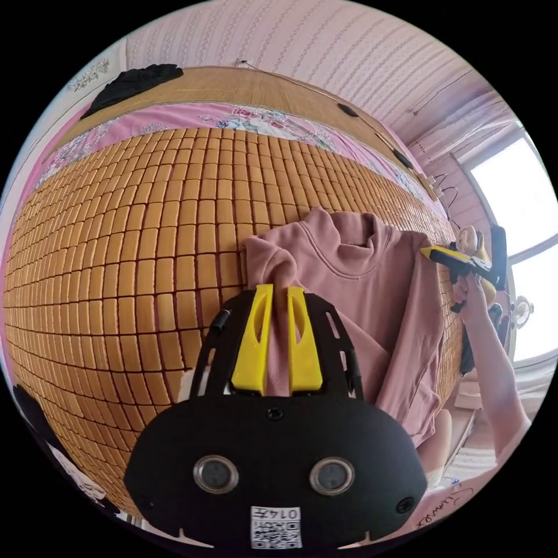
The distance of the surface at 319,400 from the surface at 312,421 is about 9 mm.
The range from the camera to the surface at 285,235 is 181 mm.
The 3D distance between the surface at 285,235 and the surface at 383,217 comes to 265 mm.
Along the camera's viewing axis, the surface at 383,217 is 299 mm out.
The estimated depth of the surface at 319,400 from the camera is 49 mm.
From the viewpoint of this photo, the surface at 312,421 is 42 mm away.
The estimated depth of the surface at 279,233 from the camera is 179 mm.
